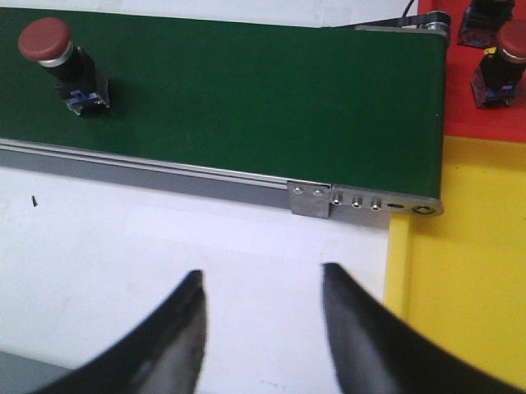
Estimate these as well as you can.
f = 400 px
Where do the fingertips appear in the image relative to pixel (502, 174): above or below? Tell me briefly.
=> In the image, the fingertips are below pixel (502, 174).
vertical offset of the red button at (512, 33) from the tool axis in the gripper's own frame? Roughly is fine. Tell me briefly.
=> Shift 7 centimeters up.
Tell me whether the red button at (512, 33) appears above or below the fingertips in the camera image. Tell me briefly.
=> In the camera image, the red button at (512, 33) is above the fingertips.
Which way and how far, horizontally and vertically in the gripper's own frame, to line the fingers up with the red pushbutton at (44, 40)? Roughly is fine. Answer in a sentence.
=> Move the gripper 15 centimeters to the left and 7 centimeters up.
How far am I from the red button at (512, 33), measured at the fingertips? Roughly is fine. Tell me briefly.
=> Around 31 centimeters to the red button at (512, 33).
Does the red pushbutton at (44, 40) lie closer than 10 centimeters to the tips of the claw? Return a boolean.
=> false
